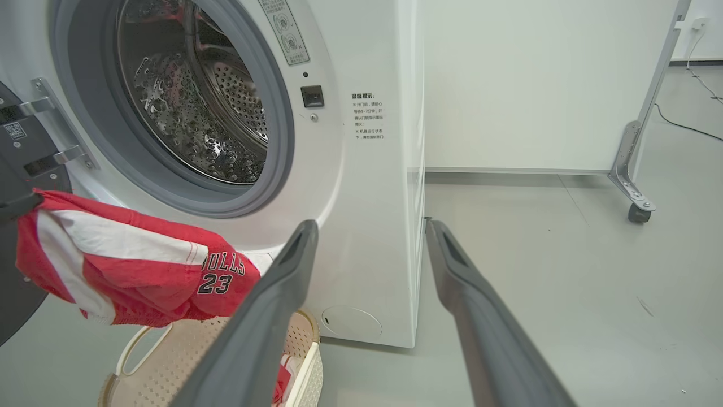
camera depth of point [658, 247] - 21.5 in
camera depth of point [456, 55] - 24.2 in
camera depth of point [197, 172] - 16.1 in
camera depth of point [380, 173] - 10.2 in
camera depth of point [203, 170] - 16.3 in
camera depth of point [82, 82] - 11.8 in
